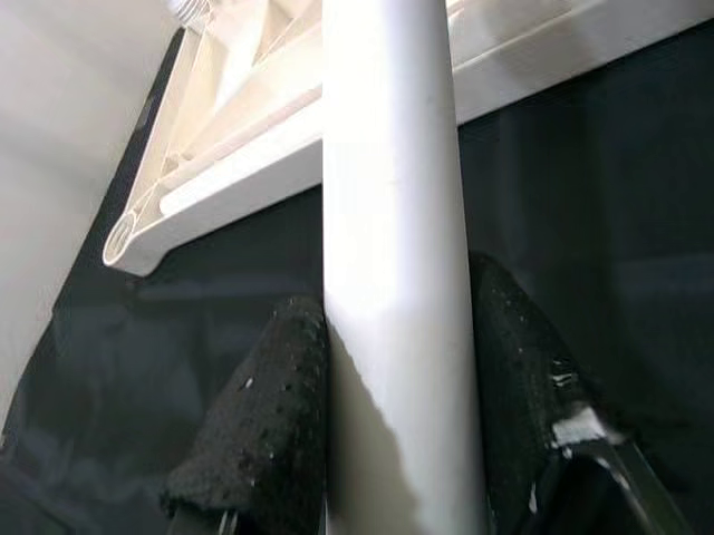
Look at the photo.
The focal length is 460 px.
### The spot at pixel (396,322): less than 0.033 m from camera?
No

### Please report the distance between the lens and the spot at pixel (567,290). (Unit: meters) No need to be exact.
~0.16 m

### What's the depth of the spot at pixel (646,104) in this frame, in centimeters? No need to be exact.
~16 cm

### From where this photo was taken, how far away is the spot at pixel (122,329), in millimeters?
~398 mm

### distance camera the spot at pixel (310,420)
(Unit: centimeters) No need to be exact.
~6 cm

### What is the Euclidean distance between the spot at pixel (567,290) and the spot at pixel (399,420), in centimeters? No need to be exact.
~11 cm

